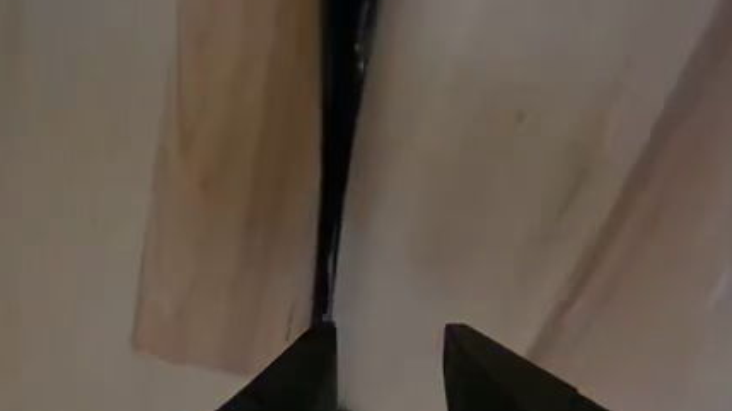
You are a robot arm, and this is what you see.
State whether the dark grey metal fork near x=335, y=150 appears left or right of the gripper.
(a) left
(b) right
(a) left
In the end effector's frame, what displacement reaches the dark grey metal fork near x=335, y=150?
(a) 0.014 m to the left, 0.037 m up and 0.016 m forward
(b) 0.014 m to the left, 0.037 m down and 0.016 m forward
(a) 0.014 m to the left, 0.037 m up and 0.016 m forward
